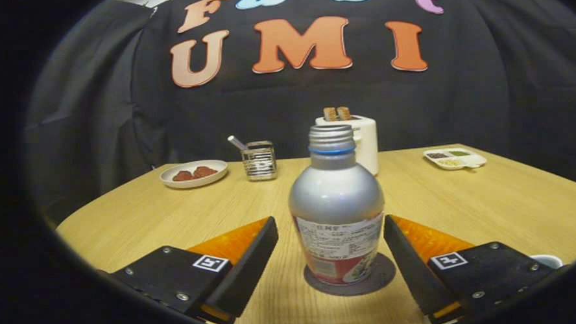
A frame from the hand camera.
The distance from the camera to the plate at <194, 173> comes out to 60.6 cm.
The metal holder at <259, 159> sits 53.0 cm from the camera.
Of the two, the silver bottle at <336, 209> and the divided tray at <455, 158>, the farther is the divided tray.
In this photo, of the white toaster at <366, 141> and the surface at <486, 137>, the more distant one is the surface at <486, 137>.
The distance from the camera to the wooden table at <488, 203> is 23.9 cm.
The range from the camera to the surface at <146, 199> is 45.2 cm.
